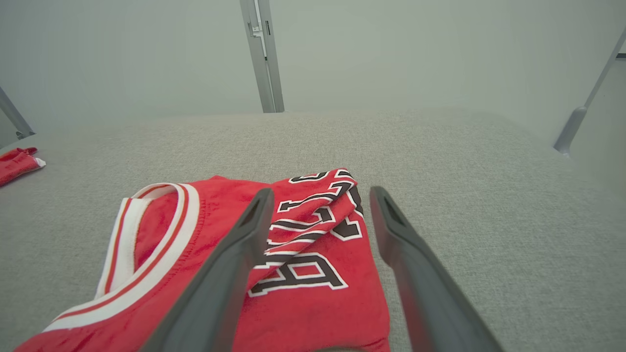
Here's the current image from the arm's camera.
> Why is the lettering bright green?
The lettering isn't green; it is black and white.
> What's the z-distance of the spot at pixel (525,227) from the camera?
0.22 metres
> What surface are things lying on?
They are lying on a broad, speckled grey surface.
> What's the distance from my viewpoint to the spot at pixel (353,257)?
0.18 metres
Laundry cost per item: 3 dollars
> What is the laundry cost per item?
3 dollars
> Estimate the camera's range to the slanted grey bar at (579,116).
0.72 metres
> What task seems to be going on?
A gripper seems to be handling or folding a red garment.
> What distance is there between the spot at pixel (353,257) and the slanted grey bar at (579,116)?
1.00 metres
